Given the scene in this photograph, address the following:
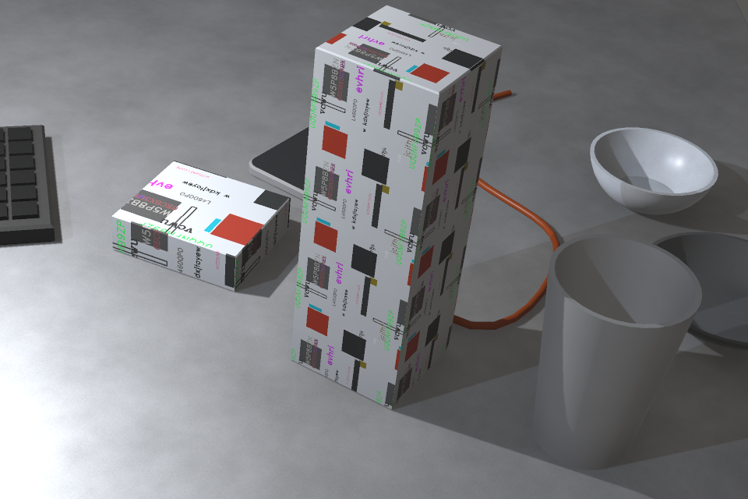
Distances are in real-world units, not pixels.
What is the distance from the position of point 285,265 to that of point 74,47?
339mm

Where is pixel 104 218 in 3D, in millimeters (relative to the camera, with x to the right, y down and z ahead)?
(-182, -21, 800)

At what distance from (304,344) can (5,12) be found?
20.23 inches

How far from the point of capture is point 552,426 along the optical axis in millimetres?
648

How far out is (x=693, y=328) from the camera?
72.9cm

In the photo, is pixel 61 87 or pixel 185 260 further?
pixel 61 87

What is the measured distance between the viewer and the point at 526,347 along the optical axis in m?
0.736

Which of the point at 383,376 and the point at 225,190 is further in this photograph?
the point at 225,190

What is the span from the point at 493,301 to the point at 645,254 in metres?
0.149

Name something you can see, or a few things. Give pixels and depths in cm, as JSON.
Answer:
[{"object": "bowl", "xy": [651, 169], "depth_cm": 91.1}]

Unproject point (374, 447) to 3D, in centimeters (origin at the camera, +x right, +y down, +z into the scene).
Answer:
(0.0, 10.9, 65.3)

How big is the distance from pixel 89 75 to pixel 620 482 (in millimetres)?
547

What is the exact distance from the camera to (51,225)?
0.766 metres

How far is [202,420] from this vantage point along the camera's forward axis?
2.153 feet

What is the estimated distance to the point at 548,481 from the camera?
2.119 ft

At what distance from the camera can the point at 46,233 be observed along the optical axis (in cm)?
76.7

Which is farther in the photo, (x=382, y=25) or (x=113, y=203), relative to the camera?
(x=113, y=203)

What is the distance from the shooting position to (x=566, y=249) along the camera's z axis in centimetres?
63.1
